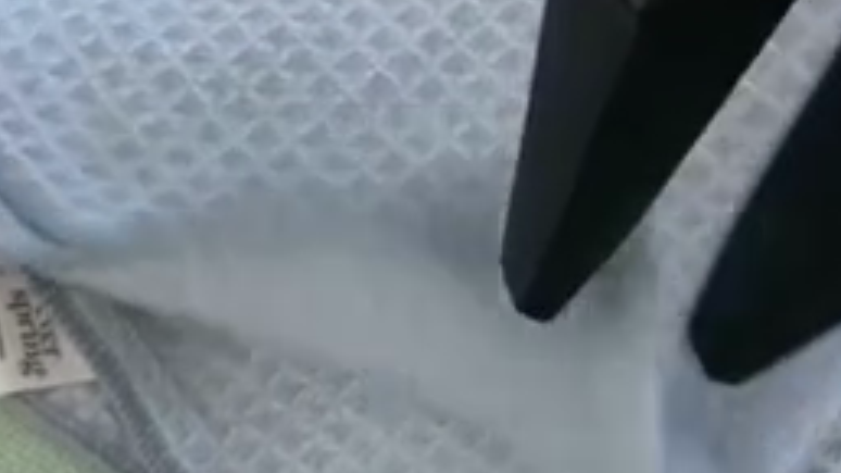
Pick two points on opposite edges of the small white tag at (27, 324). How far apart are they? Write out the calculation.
True size ≈ 2.4 cm
Edges: (18, 275), (41, 390)
Apparent size = sqrt((41 - 18)^2 + (390 - 275)^2) = 117 px
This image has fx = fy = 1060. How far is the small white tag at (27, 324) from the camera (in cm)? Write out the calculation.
Depth = focal length * true size / apparent size = 1060 * 2.4 / 117 = 21.7 cm
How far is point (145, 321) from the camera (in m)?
0.224
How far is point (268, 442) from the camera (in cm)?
22.0
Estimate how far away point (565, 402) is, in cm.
20.5
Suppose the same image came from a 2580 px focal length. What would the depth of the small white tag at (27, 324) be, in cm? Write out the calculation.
Depth = focal length * true size / apparent size = 2580 * 2.4 / 117 = 52.9 cm
